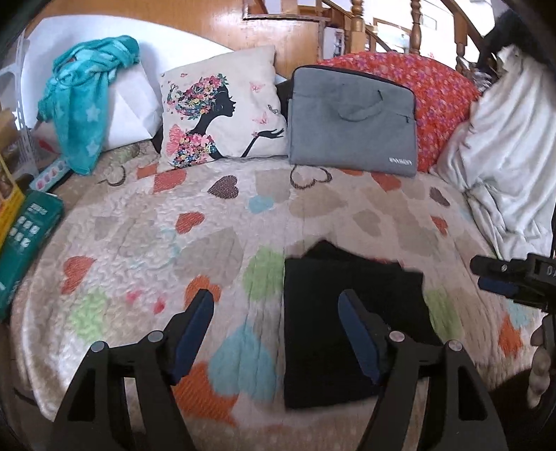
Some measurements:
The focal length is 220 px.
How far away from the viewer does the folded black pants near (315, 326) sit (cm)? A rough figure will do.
24 cm
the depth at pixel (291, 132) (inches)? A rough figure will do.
21 in
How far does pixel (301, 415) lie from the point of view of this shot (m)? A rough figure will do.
0.17 m
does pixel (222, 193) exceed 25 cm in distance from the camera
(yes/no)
Yes
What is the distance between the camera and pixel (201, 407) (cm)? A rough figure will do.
17 cm
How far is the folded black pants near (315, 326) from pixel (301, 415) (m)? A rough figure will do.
0.11 m
